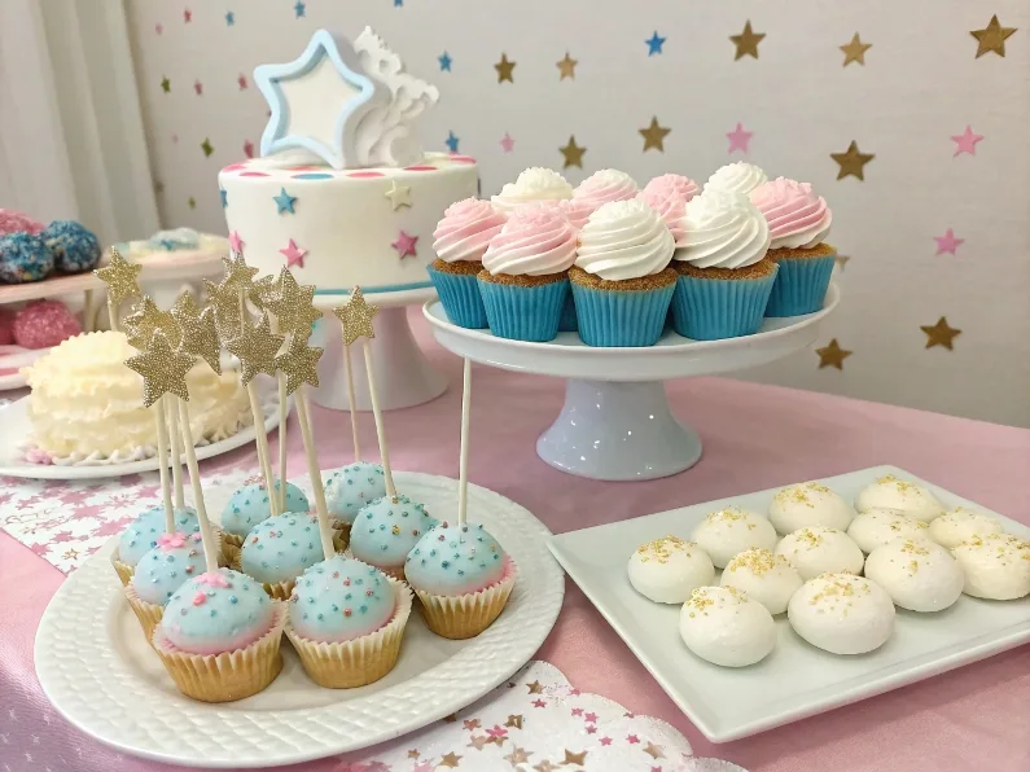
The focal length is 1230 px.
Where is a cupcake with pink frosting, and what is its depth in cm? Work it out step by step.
Pixel: (797, 245)
Edge pixels: (785, 178), (805, 312)
Span in the image = √((805 − 785)² + (312 − 178)²) = 135 px
Physical span ≈ 9.2 cm
Distance = focal length × physical span ÷ span in the image = 1230 × 9.2 ÷ 135 = 83.8 cm
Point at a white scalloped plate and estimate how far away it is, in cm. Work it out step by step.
Pixel: (292, 705)
Edge pixels: (51, 701), (556, 615)
Span in the image = √((556 − 51)² + (701 − 615)²) = 512 px
Physical span ≈ 27.5 cm
Distance = focal length × physical span ÷ span in the image = 1230 × 27.5 ÷ 512 = 66.1 cm
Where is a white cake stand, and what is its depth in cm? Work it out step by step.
Pixel: (625, 389)
Edge pixels: (450, 350), (815, 338)
Span in the image = √((815 − 450)² + (350 − 338)²) = 365 px
Physical span ≈ 26.2 cm
Distance = focal length × physical span ÷ span in the image = 1230 × 26.2 ÷ 365 = 88.3 cm
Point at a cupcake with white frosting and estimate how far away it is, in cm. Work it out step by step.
Pixel: (722, 268)
Edge pixels: (714, 340), (727, 193)
Span in the image = √((727 − 714)² + (340 − 193)²) = 148 px
Physical span ≈ 9.5 cm
Distance = focal length × physical span ÷ span in the image = 1230 × 9.5 ÷ 148 = 79.0 cm
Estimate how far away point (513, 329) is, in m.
0.806
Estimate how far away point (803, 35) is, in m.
1.098
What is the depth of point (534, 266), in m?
0.790
